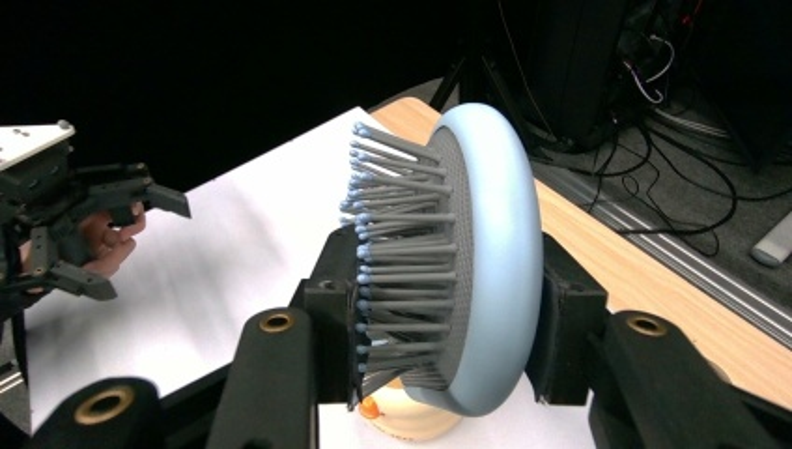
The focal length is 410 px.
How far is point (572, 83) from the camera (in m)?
1.33
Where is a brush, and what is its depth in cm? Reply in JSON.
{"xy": [441, 206], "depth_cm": 8.8}
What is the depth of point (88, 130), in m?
0.83
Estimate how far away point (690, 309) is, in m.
0.40
